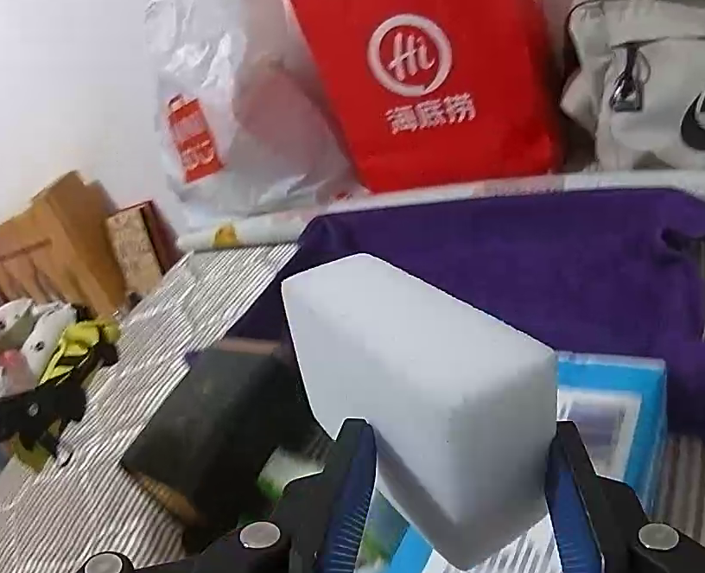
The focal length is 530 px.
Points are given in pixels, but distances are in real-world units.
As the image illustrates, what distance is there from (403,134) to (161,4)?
34.2 cm

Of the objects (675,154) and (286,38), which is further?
(286,38)

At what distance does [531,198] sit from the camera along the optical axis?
0.422 metres

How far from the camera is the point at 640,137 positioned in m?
0.396

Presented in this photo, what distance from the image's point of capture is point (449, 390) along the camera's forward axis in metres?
0.092

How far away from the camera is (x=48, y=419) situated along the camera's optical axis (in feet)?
0.852

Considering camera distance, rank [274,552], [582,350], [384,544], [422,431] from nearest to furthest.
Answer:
[274,552], [422,431], [384,544], [582,350]

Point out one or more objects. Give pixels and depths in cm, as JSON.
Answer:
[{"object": "purple towel", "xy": [536, 265], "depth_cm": 39.5}, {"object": "white sponge block", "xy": [423, 386], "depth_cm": 9.6}]

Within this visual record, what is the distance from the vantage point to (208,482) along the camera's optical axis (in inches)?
11.07

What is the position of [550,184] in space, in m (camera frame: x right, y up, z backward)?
(0.168, 0.089, -0.429)

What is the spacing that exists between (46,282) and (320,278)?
1458 millimetres

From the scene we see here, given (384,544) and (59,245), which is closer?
(384,544)

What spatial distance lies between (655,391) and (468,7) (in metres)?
0.382

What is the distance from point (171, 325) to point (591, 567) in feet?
1.860

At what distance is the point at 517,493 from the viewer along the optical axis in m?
0.101

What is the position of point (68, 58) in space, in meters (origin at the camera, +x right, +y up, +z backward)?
(-0.580, 0.437, -0.872)

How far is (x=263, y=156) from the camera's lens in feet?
1.928

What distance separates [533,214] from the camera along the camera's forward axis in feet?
1.374
